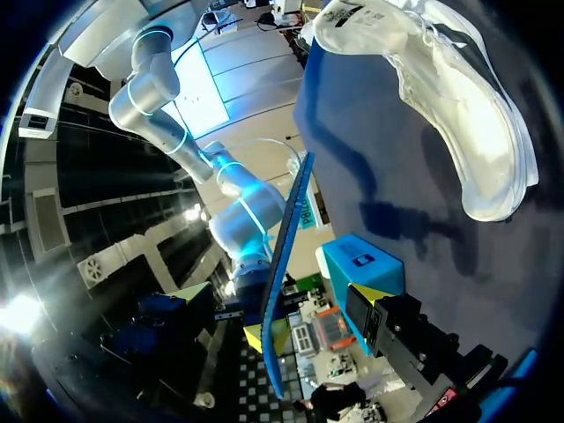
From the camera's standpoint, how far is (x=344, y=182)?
62.8 centimetres

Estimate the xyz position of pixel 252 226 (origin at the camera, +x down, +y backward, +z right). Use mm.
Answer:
(22, -407, -61)

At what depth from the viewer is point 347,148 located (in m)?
0.49

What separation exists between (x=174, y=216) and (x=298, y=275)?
173.14 inches

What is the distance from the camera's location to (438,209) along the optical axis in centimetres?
22.5

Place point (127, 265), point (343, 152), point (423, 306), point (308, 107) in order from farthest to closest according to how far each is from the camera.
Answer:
1. point (127, 265)
2. point (308, 107)
3. point (343, 152)
4. point (423, 306)

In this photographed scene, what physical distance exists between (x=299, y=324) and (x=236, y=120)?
3281 millimetres

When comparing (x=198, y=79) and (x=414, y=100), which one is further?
(x=198, y=79)

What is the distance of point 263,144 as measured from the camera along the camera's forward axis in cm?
202.8

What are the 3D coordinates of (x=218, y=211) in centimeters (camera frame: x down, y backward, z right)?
(-5.0, -229.7, -79.7)

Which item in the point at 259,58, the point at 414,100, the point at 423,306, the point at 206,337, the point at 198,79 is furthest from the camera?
the point at 206,337

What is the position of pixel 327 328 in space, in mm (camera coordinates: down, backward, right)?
(1809, -2543, 757)

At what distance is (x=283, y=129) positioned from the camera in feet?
6.53

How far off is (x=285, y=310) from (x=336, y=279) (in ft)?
1.88

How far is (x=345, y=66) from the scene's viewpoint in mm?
296

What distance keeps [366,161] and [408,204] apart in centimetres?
16.5

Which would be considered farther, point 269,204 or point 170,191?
point 170,191

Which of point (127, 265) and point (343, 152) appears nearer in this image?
point (343, 152)

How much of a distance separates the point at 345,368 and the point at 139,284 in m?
7.98

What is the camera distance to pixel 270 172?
213.7cm

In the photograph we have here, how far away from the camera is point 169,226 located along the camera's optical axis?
4811 millimetres

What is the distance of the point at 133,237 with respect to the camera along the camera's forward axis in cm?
339.9

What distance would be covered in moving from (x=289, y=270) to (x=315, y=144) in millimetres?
2212
